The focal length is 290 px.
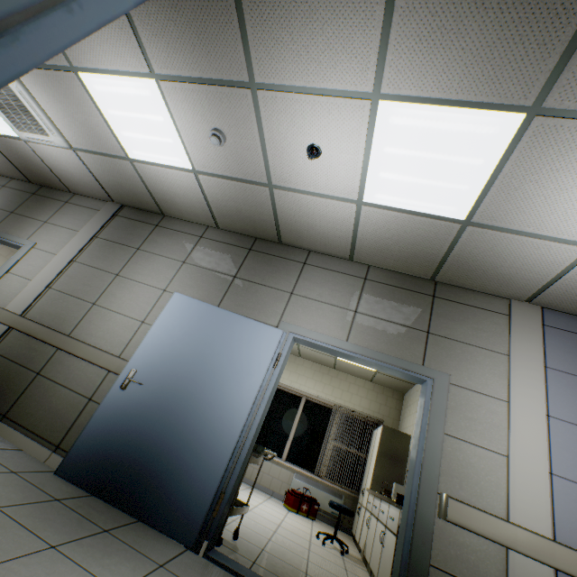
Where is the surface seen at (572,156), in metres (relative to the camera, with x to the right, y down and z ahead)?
(1.93, -0.90, 1.97)

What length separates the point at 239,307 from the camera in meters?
3.60

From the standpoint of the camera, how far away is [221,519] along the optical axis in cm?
254

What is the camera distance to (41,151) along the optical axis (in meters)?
4.34

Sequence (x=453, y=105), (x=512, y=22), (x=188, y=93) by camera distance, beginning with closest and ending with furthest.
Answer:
(x=512, y=22) < (x=453, y=105) < (x=188, y=93)

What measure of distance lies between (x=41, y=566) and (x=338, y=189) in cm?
336

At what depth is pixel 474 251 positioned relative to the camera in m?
2.93

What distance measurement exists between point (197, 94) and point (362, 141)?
5.09 feet

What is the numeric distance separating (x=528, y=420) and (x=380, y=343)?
1450 mm

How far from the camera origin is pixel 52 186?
515cm

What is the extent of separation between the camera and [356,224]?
3242 millimetres

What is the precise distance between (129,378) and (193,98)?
279cm

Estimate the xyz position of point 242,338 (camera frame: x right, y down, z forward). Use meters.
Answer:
(-0.51, 0.56, 3.23)

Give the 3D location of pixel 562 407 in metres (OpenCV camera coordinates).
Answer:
(2.57, 1.12, 2.71)

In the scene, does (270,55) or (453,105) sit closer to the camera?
(453,105)

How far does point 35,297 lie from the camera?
12.9 ft

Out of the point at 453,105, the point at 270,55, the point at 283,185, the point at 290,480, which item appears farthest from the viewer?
the point at 290,480

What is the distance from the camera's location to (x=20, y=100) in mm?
3490

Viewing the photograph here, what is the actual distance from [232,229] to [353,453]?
19.5 feet

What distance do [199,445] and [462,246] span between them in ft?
10.6

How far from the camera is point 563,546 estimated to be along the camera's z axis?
2189 mm

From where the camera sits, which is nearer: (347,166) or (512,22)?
(512,22)
